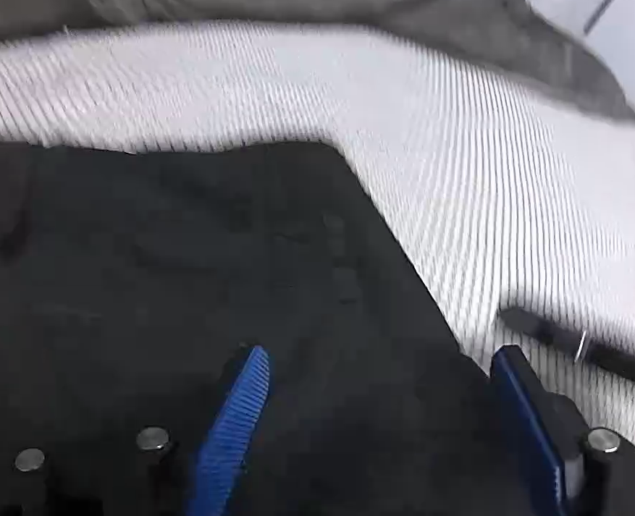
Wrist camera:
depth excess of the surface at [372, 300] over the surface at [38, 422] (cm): 11
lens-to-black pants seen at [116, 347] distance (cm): 21
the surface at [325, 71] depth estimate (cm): 46
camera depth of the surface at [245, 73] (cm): 42
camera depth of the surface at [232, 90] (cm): 40
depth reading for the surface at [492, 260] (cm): 38
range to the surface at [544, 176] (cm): 50
